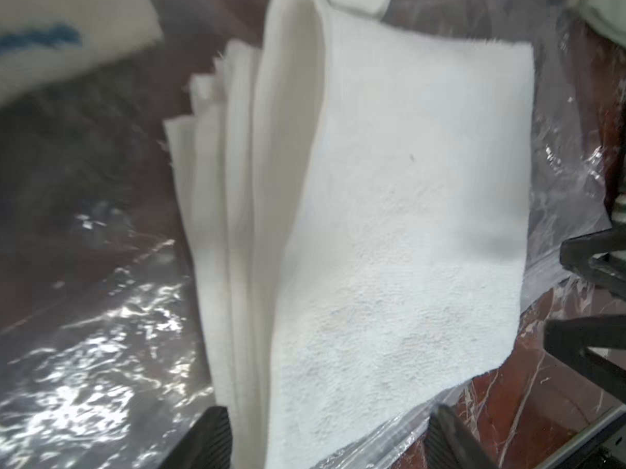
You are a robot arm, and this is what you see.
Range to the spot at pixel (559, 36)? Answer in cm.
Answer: 25.2 cm
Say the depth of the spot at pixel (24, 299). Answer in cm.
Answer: 13.3 cm
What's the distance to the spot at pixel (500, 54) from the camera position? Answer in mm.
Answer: 178 mm
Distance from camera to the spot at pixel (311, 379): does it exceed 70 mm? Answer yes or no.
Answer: yes
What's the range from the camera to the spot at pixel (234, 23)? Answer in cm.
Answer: 14.9 cm
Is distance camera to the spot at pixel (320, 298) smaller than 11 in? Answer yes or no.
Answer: yes
